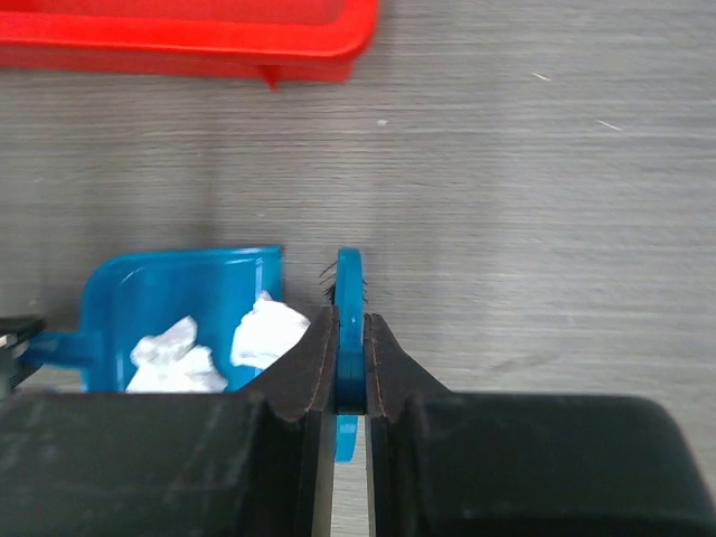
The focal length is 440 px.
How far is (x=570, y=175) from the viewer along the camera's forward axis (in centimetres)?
25.3

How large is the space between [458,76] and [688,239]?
164 millimetres

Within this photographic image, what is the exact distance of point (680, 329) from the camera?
253 millimetres

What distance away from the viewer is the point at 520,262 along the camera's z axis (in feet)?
0.84

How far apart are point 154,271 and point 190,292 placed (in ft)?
0.09

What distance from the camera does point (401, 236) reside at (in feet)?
0.86

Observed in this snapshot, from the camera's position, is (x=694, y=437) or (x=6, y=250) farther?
(x=6, y=250)

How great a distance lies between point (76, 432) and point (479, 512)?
0.097 ft

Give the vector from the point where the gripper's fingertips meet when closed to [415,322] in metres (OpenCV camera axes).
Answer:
(0.036, 0.015, 0.114)

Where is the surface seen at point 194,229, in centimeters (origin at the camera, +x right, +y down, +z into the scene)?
(-10.2, -2.4, 27.0)

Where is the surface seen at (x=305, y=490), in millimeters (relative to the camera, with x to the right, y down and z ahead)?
(-8, 32, 63)

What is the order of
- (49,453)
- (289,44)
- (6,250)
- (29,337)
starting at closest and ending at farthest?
(49,453) → (289,44) → (29,337) → (6,250)

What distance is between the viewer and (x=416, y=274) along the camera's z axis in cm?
26.2

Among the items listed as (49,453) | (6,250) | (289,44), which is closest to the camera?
(49,453)

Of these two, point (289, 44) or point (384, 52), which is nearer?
point (289, 44)

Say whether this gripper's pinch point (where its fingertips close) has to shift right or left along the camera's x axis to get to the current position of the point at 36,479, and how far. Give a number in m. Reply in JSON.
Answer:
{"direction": "left", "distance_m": 0.020}

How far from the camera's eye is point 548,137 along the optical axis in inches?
9.97

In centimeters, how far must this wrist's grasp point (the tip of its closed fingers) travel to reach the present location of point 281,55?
11.8

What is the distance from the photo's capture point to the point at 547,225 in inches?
10.06

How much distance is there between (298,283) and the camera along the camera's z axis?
0.27 metres

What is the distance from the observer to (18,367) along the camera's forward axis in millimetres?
233

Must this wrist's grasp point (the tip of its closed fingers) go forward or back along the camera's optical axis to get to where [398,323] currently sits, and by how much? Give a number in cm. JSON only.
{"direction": "forward", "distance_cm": 11.5}

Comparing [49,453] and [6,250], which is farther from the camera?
[6,250]

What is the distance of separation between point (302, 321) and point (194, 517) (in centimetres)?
22.8

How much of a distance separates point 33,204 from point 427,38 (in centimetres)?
26.6

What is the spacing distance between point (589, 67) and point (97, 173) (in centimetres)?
30.3

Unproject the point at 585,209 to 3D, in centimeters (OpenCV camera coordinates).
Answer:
(13.2, -3.4, 25.4)
